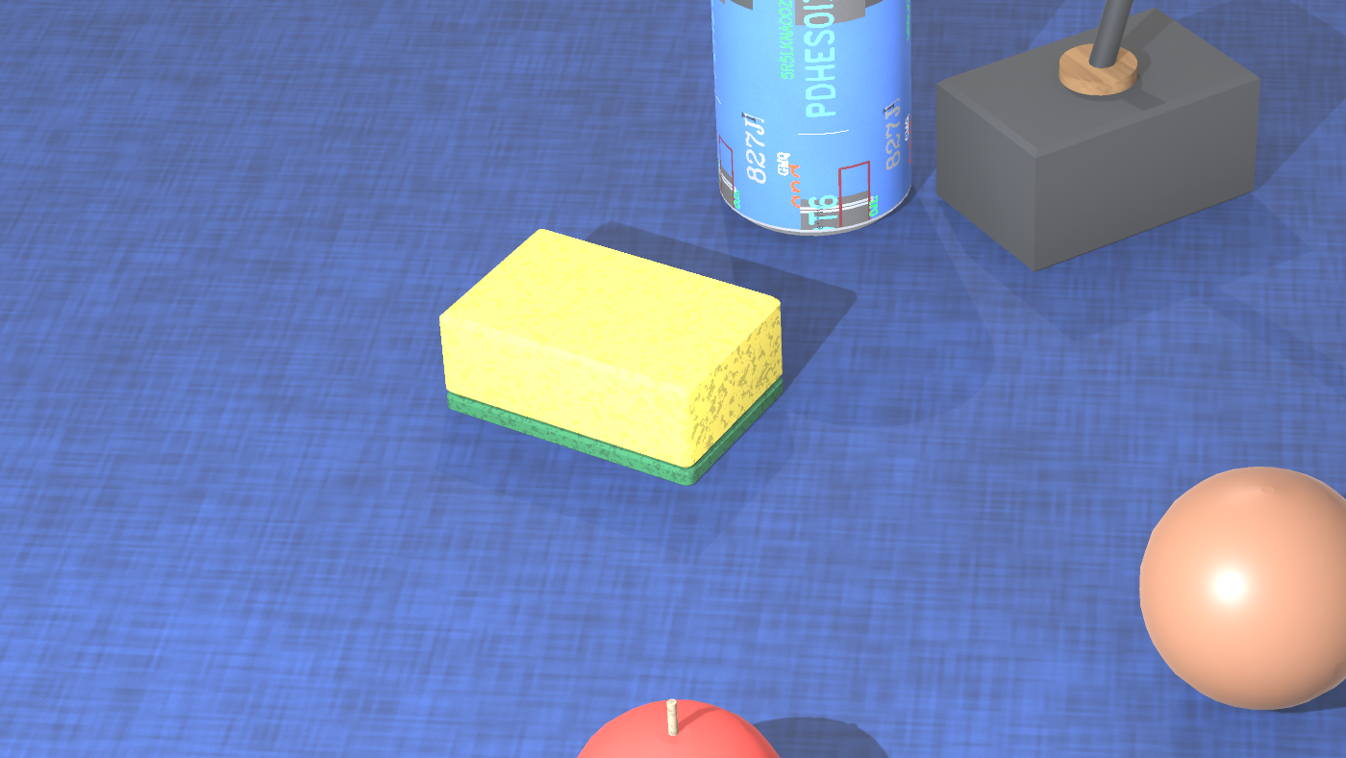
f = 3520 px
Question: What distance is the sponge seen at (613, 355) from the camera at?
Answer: 42.0 inches.

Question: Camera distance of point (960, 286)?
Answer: 45.5 inches.

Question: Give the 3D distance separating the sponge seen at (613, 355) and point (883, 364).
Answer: 4.0 inches.

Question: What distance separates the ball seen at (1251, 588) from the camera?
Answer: 36.8 inches.

